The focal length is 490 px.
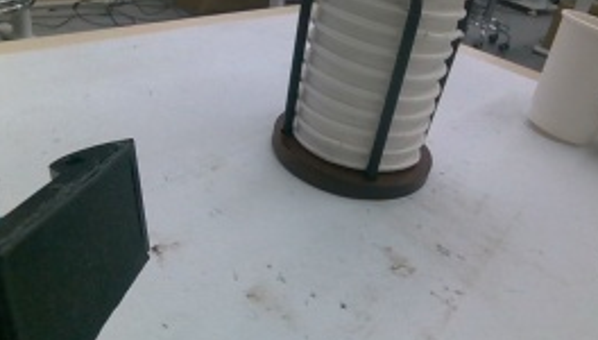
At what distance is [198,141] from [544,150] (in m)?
0.277

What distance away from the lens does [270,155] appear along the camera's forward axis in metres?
0.318

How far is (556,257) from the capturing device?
272 millimetres

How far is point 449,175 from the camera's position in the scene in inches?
13.08

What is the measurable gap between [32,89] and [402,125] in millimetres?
248

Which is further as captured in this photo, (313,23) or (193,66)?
(193,66)

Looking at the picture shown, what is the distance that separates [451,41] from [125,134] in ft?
0.675

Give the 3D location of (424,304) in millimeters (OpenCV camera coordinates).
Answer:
(58, 62, 226)

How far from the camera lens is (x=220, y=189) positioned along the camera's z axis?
27.8 cm

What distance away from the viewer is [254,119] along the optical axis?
35.7 centimetres

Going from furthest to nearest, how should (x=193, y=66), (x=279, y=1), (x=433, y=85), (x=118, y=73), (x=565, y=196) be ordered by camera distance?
(x=279, y=1), (x=193, y=66), (x=118, y=73), (x=565, y=196), (x=433, y=85)

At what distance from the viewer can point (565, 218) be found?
30.9 cm

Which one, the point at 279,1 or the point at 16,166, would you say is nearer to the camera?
the point at 16,166

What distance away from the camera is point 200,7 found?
2.533 m

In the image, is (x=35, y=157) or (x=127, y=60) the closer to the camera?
(x=35, y=157)

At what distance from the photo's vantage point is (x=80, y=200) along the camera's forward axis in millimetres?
72

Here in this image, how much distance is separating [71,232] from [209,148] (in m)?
0.245

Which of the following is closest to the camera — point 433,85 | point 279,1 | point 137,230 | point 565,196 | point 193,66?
point 137,230

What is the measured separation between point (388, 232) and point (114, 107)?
201mm

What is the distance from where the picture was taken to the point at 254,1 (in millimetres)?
2666

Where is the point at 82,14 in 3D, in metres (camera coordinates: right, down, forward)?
(-1.016, -0.734, 2.357)

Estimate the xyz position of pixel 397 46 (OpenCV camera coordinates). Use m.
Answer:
(0.052, -0.065, 0.254)

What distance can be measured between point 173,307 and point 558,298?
187 mm
